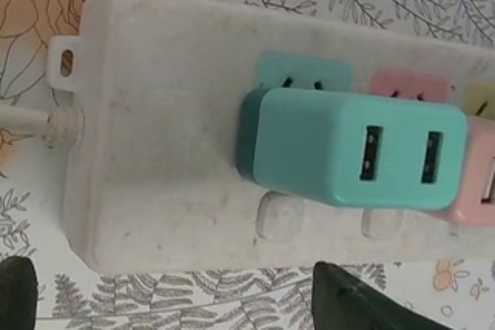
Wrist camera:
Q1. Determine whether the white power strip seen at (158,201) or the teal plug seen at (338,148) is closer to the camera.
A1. teal plug

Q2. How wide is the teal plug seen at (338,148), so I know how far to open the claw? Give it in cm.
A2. 2.5

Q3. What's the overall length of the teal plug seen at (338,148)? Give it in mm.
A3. 58

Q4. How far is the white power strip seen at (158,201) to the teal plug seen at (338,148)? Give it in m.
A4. 0.055

